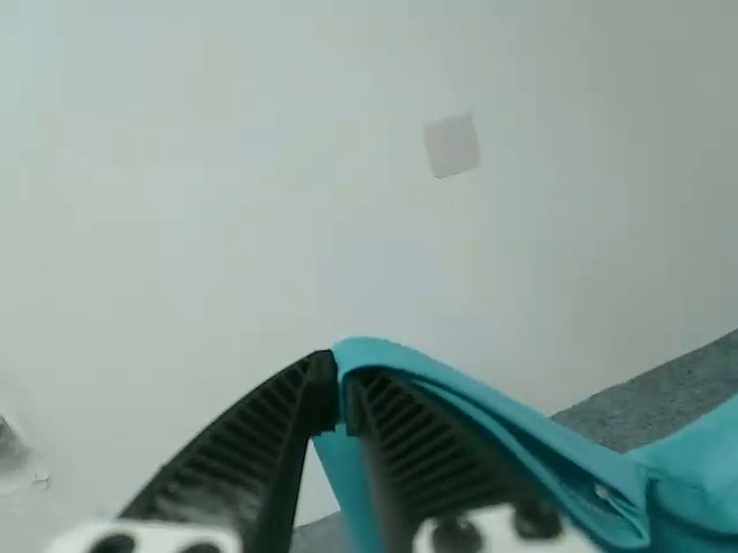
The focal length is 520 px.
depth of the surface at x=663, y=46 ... 0.575m
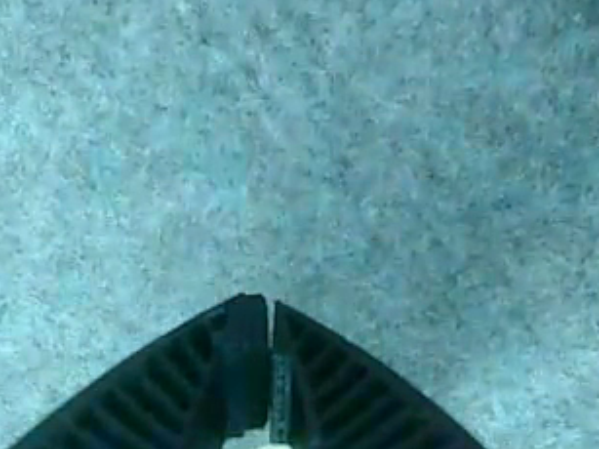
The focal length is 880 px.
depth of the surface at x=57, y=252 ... 0.231m
